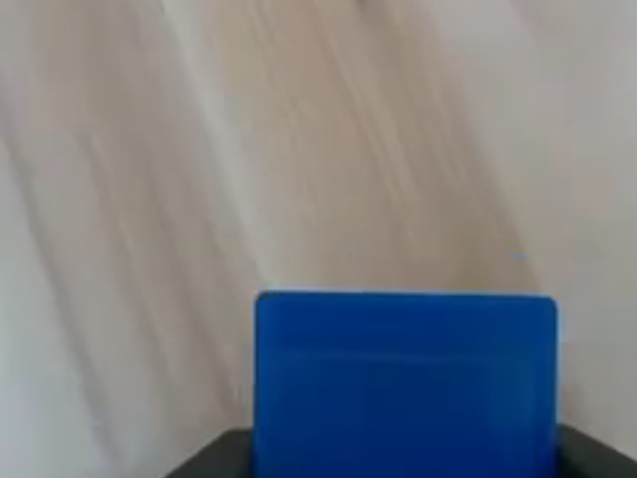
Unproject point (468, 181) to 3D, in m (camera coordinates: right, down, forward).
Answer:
(0.027, -0.010, 0.152)

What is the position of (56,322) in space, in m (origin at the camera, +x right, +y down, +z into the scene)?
(-0.045, 0.014, 0.143)

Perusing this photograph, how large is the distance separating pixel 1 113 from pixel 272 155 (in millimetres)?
49

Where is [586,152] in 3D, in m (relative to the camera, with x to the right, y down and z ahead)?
(0.048, -0.015, 0.154)

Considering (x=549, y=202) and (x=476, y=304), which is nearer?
(x=476, y=304)

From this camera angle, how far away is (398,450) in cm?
9.1

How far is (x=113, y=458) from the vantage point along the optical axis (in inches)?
5.42

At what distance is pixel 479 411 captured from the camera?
0.300ft

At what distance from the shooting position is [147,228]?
0.485ft

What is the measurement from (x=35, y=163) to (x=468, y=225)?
7.7 centimetres

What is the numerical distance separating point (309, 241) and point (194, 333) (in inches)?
1.00

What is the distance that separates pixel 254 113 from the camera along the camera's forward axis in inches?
6.06

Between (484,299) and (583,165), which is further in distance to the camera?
(583,165)

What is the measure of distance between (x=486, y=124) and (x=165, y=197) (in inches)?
2.32

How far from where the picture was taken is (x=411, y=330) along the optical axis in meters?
0.094

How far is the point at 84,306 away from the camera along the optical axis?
0.144 meters

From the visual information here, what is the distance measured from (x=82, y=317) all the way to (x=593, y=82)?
101mm

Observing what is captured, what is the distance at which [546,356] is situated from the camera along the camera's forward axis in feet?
0.305

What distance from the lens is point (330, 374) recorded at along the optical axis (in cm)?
9.3

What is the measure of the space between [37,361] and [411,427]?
3.00 inches
